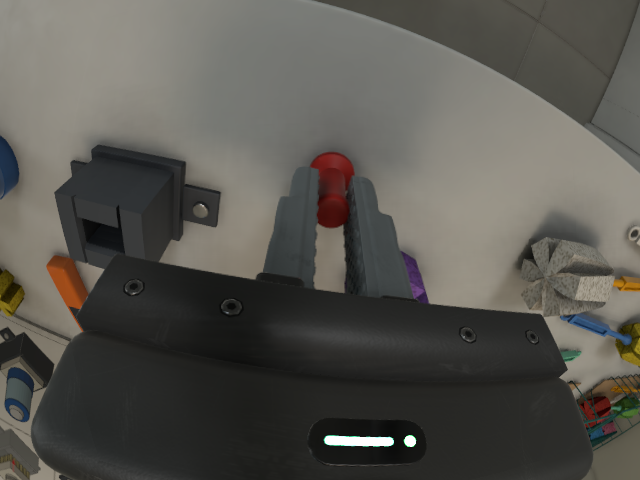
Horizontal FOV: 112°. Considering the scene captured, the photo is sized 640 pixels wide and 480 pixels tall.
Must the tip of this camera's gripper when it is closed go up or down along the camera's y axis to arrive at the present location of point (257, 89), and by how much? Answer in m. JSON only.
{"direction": "up", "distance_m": 0.048}

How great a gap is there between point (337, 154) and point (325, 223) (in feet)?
0.133

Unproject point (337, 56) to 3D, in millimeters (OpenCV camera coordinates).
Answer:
(8, -83, 131)

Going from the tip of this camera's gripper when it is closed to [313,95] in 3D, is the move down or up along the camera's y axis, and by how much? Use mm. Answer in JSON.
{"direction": "up", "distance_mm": 45}

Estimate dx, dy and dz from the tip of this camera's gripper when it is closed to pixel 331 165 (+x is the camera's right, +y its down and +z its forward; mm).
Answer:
(1, -13, 5)

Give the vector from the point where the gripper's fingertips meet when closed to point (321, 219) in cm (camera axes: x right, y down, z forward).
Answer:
(-0.4, 1.5, -1.4)

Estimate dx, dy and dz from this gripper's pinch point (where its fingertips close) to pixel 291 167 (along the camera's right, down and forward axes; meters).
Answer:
(-0.020, -0.014, 0.015)

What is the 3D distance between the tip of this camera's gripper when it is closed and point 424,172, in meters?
0.055

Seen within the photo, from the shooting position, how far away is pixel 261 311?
0.060 metres

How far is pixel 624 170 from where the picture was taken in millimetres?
153

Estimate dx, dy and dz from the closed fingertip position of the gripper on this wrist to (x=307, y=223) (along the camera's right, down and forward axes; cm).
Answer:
(-0.9, 1.8, -4.2)

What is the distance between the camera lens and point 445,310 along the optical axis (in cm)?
7.0

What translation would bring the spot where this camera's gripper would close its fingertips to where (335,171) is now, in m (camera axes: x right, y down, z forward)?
(0.002, -0.009, 0.002)

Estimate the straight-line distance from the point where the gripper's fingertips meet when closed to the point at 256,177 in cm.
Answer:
4.5

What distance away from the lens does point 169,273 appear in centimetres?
6.3

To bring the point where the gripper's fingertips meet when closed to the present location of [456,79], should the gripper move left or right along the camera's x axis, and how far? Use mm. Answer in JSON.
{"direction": "right", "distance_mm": 60}

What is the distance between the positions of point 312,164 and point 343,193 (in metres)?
0.029

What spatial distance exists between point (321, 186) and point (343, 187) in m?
0.010

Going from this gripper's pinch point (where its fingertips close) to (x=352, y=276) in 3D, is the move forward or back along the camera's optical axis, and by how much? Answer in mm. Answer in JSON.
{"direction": "back", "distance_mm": 40}

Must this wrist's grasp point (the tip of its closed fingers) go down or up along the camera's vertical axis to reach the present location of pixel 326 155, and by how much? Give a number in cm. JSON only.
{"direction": "up", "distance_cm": 1.8}
